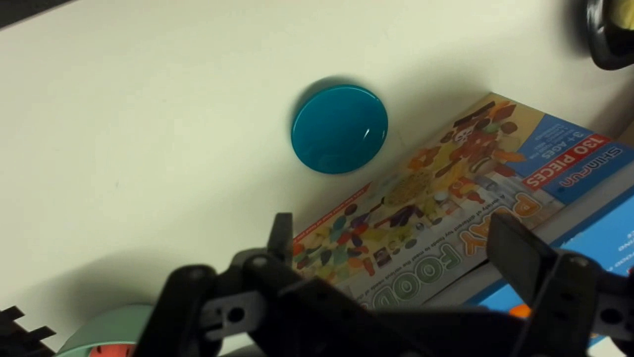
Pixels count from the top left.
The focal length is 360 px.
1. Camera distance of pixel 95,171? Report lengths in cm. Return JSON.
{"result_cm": 35.8}
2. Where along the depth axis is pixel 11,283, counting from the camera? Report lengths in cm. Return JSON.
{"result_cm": 40.7}
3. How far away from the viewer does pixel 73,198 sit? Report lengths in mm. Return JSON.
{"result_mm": 368}
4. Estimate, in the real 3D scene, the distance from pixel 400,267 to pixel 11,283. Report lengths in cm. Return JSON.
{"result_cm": 42.7}
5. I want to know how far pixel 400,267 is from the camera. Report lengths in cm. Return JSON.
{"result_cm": 30.4}
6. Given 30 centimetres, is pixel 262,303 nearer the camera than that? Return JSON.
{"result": true}
